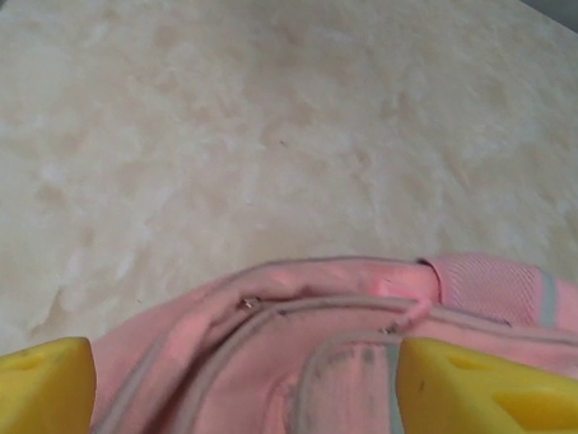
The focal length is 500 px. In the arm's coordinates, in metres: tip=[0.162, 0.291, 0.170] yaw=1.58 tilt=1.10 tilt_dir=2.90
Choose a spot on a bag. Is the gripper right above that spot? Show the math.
Bag: at (260, 371)
Spot straight below the gripper: (119, 429)
Offset right in the picture: about 0.058 m
Offset up in the picture: about 0.025 m
Picture right, in the arm's axes = (cos(yaw), sin(yaw)) = (cos(1.58), sin(1.58)) = (-0.009, 1.000)
Picture up, in the arm's axes = (-sin(yaw), cos(yaw)) = (-1.000, -0.009)
Move = offset right * picture right + offset up * picture up = 0.058 * (-0.009, 1.000) + 0.025 * (-1.000, -0.009) = (-0.026, 0.058) m
New position = tip + move = (0.162, 0.291) + (-0.026, 0.058) = (0.136, 0.349) m
Length of the move = sqrt((-0.026)^2 + 0.058^2) = 0.064 m
Lined up (within 0.02 m)? 0.064 >= 0.02, so no
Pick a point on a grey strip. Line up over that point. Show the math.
Grey strip: at (548, 284)
Spot straight below the gripper: (119, 429)
Offset right in the picture: about 0.274 m
Offset up in the picture: about 0.098 m
Picture right, in the arm's axes = (cos(yaw), sin(yaw)) = (cos(1.58), sin(1.58)) = (-0.009, 1.000)
Picture up, in the arm's axes = (-sin(yaw), cos(yaw)) = (-1.000, -0.009)
Move = offset right * picture right + offset up * picture up = 0.274 * (-0.009, 1.000) + 0.098 * (-1.000, -0.009) = (-0.100, 0.273) m
New position = tip + move = (0.162, 0.291) + (-0.100, 0.273) = (0.062, 0.564) m
Length of the move = sqrt((-0.100)^2 + 0.273^2) = 0.291 m
Lined up already (within 0.02 m)? 0.291 >= 0.02, so no
